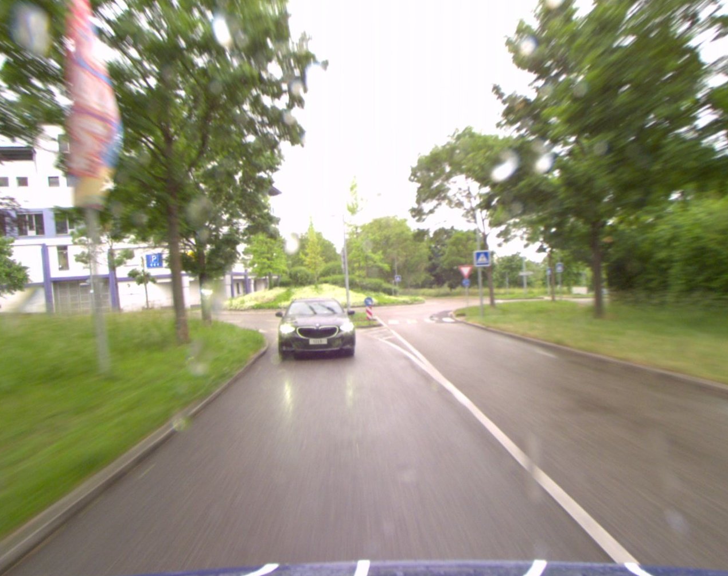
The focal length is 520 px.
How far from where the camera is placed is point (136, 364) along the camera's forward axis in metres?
10.8

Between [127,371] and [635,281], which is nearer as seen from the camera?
[127,371]

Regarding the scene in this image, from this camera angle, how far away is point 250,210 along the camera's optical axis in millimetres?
23941

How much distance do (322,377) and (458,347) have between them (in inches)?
223

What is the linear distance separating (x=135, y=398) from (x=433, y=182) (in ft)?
86.9

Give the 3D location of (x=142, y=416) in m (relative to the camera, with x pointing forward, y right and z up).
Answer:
(6.65, -2.83, -1.63)

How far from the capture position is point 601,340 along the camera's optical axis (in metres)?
12.5

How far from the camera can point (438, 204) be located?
33885 mm

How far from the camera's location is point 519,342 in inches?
610

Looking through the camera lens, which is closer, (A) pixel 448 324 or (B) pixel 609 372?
(B) pixel 609 372

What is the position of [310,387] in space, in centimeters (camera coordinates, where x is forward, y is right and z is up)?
(934, -96, -179)

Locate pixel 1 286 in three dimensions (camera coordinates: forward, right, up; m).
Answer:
(58.99, -40.85, 0.18)

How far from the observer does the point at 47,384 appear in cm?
785

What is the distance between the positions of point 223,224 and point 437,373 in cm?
1682

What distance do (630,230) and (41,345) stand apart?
29836mm

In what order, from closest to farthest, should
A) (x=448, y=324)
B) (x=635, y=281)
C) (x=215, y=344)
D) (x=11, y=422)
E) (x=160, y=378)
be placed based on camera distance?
(x=11, y=422)
(x=160, y=378)
(x=215, y=344)
(x=448, y=324)
(x=635, y=281)

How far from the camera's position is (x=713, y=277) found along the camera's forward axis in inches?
808

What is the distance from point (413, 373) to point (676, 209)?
17883 millimetres

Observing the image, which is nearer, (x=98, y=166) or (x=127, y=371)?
(x=98, y=166)

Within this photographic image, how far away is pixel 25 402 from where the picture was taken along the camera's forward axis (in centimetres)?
722

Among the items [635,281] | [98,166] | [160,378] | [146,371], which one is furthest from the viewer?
[635,281]

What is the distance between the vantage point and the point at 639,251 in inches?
991

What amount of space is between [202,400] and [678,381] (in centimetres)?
719
